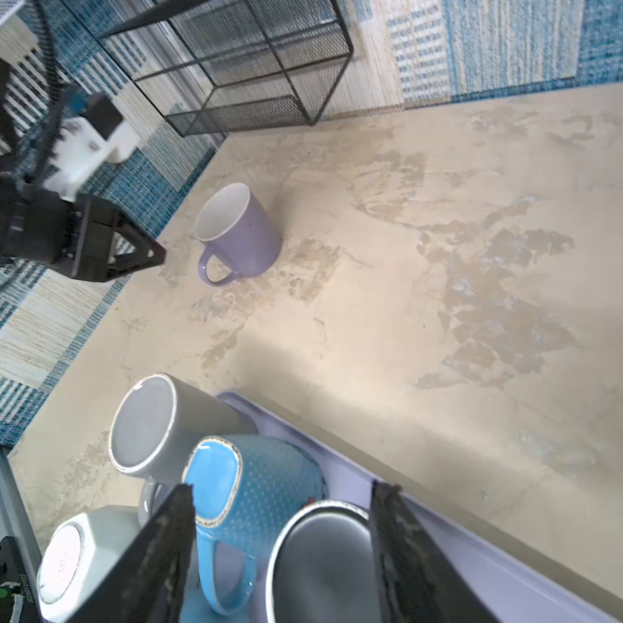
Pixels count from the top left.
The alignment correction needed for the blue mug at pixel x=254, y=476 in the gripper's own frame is 1.6 centimeters left and 11.0 centimeters down.
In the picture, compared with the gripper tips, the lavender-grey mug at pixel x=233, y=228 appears higher.
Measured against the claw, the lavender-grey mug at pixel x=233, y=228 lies left.
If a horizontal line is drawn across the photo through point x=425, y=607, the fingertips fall above it.
